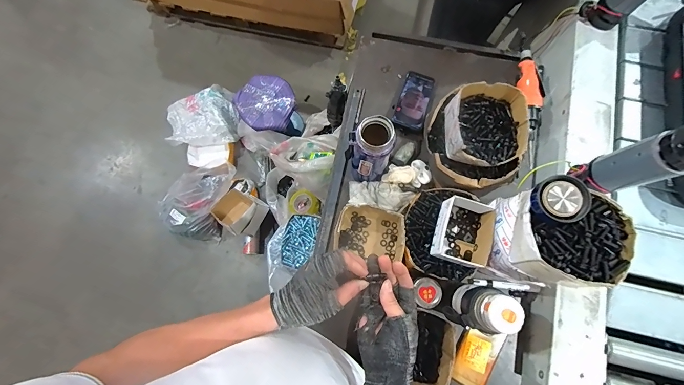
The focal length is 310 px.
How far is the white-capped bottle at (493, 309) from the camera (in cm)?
53.5
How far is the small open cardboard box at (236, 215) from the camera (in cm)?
124.8
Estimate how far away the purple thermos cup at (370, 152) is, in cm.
64.3
